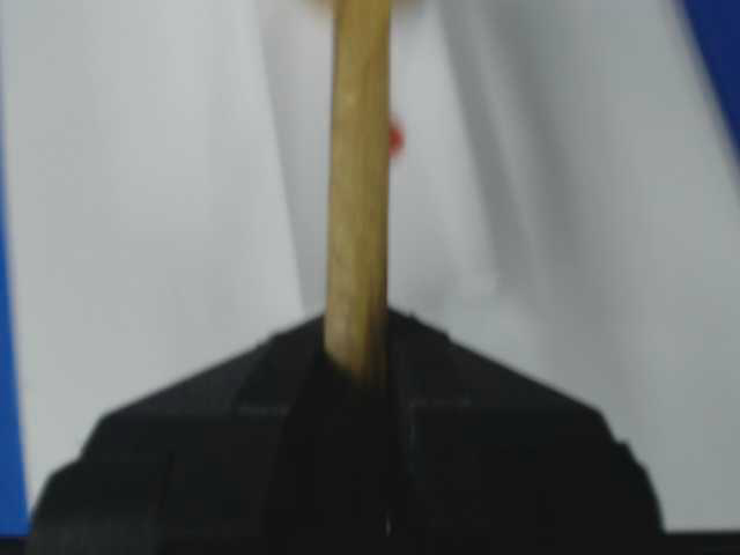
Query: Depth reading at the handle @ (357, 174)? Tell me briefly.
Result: The camera sees the handle @ (357, 174) at a depth of 129 mm.
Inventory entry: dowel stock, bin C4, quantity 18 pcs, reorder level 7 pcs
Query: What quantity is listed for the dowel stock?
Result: The listed quantity is 18 pcs.
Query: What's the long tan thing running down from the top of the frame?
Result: It's a wooden stick or rod.
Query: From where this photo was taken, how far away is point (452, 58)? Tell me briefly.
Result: From the viewpoint of this photo, point (452, 58) is 247 mm away.
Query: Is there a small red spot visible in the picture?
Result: Yes, there is.
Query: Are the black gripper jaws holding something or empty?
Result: Holding something
